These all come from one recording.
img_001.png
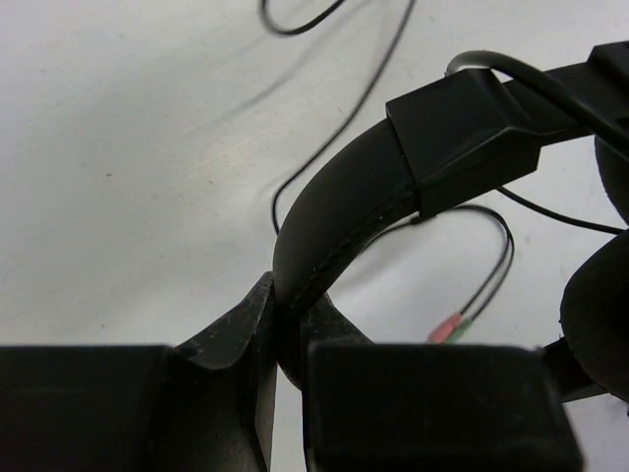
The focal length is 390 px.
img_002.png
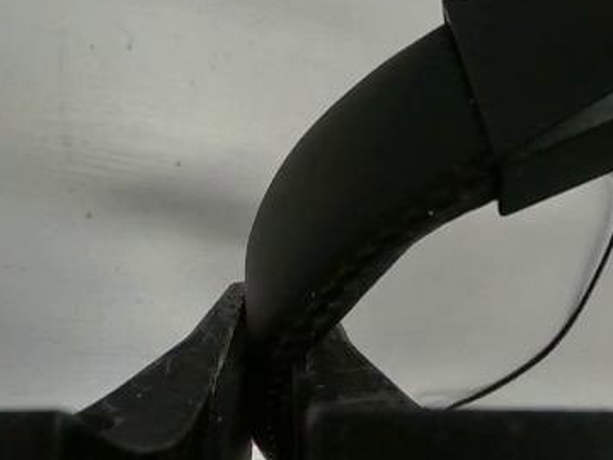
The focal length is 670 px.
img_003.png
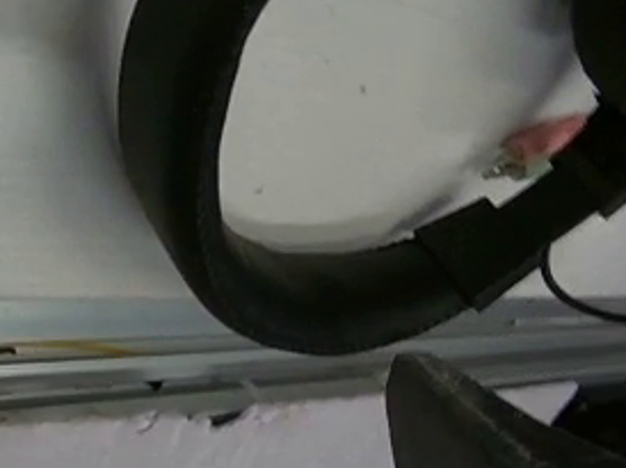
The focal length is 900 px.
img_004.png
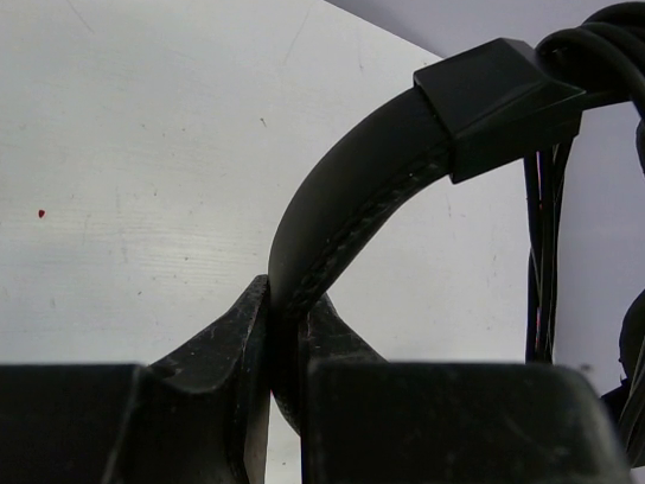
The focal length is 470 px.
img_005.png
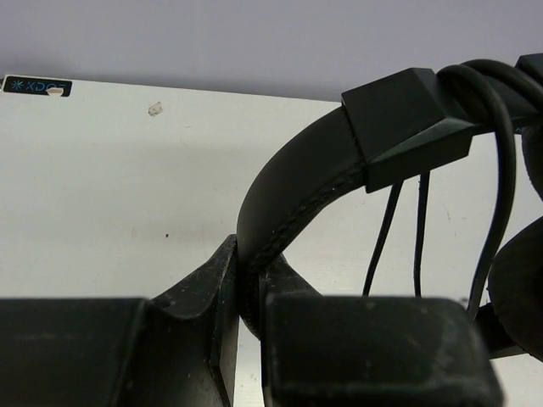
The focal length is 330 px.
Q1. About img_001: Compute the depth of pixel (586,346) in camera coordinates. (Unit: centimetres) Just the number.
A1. 16.1

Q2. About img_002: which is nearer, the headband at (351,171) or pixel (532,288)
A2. headband at (351,171)

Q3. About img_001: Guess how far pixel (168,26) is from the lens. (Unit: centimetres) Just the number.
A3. 27.3

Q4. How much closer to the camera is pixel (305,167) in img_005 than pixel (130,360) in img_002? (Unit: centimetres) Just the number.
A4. 24.2

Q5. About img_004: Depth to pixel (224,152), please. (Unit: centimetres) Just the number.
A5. 45.0

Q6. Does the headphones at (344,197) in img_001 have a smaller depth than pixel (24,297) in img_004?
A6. Yep.

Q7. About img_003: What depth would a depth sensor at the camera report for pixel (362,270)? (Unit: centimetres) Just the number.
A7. 26.3

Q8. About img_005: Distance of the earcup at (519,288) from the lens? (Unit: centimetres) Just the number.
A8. 15.4

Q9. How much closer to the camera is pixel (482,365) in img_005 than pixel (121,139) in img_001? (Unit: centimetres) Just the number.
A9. 24.2

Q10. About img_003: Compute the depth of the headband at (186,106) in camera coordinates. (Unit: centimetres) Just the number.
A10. 16.1

